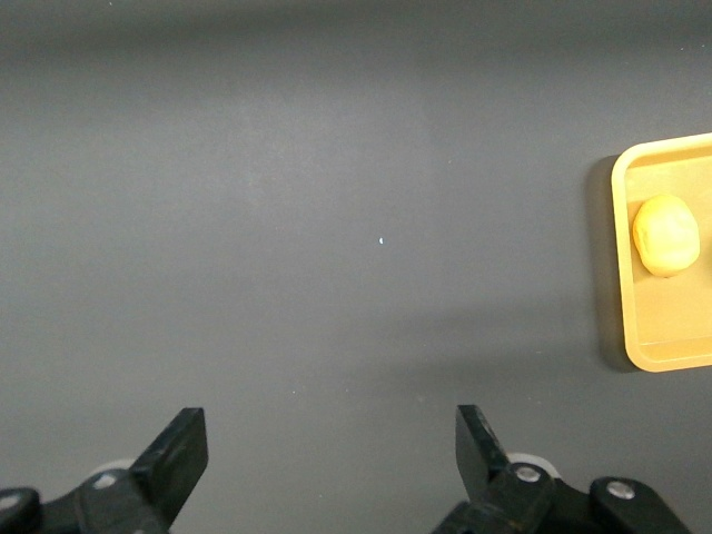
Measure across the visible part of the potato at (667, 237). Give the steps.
True span ≈ 8.7 cm
Endpoints: (651, 197), (680, 270)
Apparent span = √((680 − 651)² + (270 − 197)²) = 79 px
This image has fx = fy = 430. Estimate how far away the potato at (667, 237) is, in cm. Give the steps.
Distance from the camera = focal length × true span ÷ apparent span = 430 × 8.7 ÷ 79 = 47.4 cm
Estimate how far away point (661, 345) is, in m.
0.52
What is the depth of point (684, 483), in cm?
54.2
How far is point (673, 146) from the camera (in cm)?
46.8
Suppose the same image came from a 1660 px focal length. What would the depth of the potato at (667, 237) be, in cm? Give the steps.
Distance from the camera = focal length × true span ÷ apparent span = 1660 × 8.7 ÷ 79 = 182.8 cm
